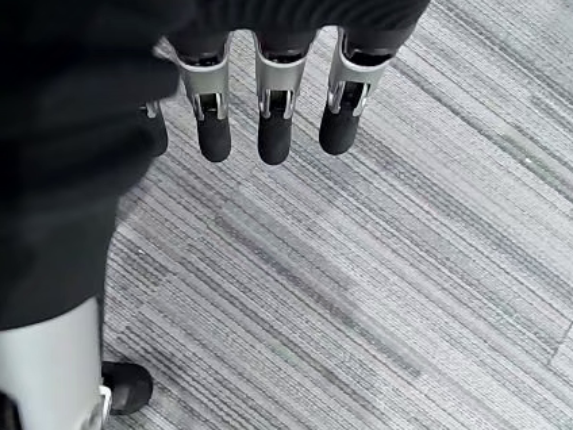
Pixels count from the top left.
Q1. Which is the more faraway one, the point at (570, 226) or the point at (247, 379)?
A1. the point at (570, 226)

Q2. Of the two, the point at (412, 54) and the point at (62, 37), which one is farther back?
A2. the point at (412, 54)

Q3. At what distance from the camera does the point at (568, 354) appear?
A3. 22.2 in

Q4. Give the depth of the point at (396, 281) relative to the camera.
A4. 21.5 in

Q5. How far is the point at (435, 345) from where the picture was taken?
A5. 21.1 in

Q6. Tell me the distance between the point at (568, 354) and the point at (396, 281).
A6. 9.4 in

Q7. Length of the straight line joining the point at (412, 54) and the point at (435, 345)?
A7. 15.3 in

